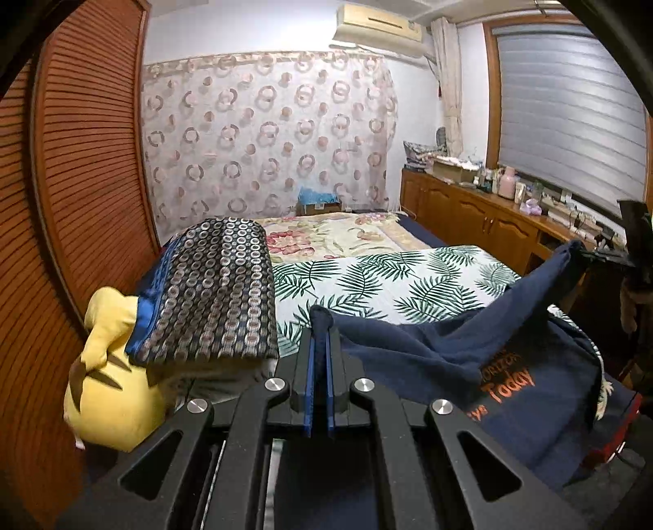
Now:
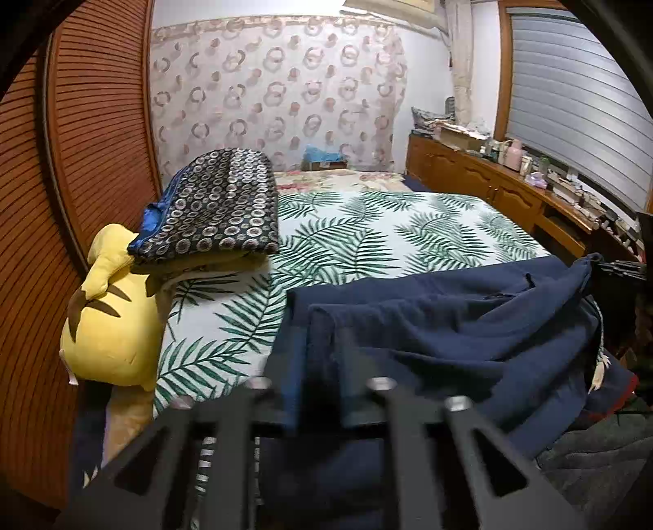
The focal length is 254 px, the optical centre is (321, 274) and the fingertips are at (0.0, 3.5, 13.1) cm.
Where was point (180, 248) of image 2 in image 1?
[178, 358]
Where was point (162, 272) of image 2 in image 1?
[162, 370]
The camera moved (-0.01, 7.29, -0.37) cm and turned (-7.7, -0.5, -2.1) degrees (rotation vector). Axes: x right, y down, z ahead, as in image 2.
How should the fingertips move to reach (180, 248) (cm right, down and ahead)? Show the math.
In image 1: (178, 358)
Lens distortion: too large to triangulate
Depth by eye ~ 22.2 cm
Right of the camera ~ -13.9 cm
Down from the camera ~ -2.5 cm
From the fingertips = (right, down, depth) - fingertips = (-13.9, -2.5, 22.2) - (0.0, 3.5, 13.1) = (-13.9, -6.0, 9.1) cm
Between the fingers? no
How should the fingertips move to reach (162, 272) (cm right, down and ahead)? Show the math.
In image 1: (162, 370)
Lens distortion: too large to triangulate
Depth by eye ~ 24.8 cm
Right of the camera ~ -18.1 cm
Down from the camera ~ -0.2 cm
From the fingertips = (right, down, depth) - fingertips = (-18.1, -0.2, 24.8) - (0.0, 3.5, 13.1) = (-18.1, -3.7, 11.7) cm
Between the fingers? no
